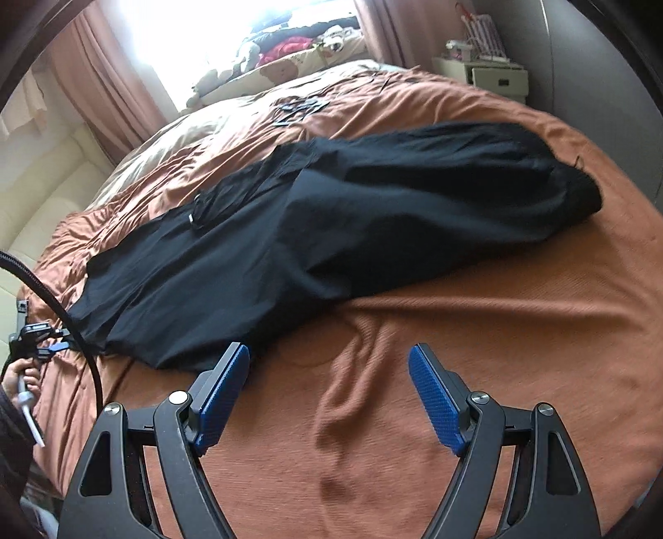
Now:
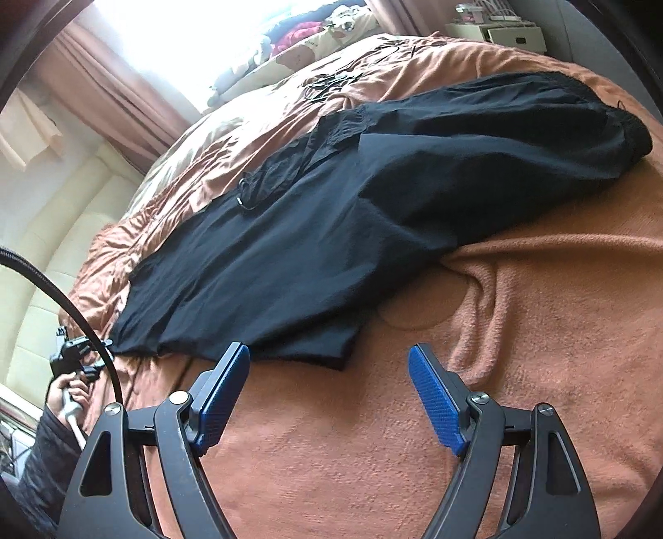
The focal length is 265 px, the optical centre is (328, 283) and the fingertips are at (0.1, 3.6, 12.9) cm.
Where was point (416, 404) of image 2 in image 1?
[296, 428]
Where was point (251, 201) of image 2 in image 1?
[201, 219]
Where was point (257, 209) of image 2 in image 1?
[205, 228]
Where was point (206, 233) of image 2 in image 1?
[159, 243]
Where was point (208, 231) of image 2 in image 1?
[160, 241]
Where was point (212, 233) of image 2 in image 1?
[163, 244]
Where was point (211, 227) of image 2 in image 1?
[163, 237]
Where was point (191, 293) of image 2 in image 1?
[136, 299]
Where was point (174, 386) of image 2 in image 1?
[115, 385]
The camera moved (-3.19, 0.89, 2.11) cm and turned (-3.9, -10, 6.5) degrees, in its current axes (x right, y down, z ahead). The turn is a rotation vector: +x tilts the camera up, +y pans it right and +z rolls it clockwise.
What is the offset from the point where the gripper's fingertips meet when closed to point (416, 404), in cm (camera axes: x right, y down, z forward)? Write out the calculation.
In image 1: (296, 428)
Lens distortion: too large to triangulate
Depth by eye ≈ 14.0 cm
Right of the camera ≈ 5.3 cm
Down from the camera ≈ 7.3 cm
From the fingertips = (right, down, depth) − fingertips = (5.3, 7.3, 14.0) − (0.1, 3.6, 12.9) = (5.2, 3.7, 1.1) cm
Between the fingers? no
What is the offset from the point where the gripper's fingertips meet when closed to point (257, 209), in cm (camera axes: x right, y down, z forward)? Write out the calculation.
In image 1: (205, 228)
Lens distortion: too large to triangulate
Depth by eye ≈ 28.2 cm
Right of the camera ≈ -7.9 cm
Down from the camera ≈ -8.3 cm
From the fingertips = (right, down, depth) − fingertips = (-7.9, -8.3, 28.2) − (0.1, 3.6, 12.9) = (-8.0, -11.9, 15.3) cm
Between the fingers? no
